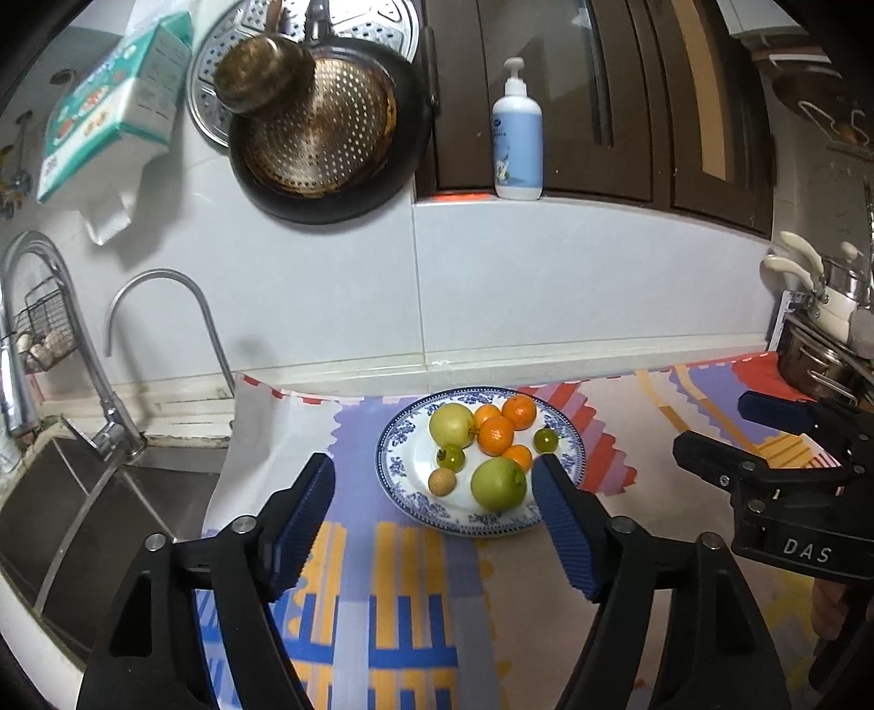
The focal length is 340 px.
the large orange at pixel 496,435 physical width	4.1 cm
the green apple at pixel 498,481 depth estimate	26.0 cm
measured depth of the large orange at pixel 496,435	32.4 cm
the blue-and-white patterned plate at pixel 405,449 depth (from camera)	35.2 cm
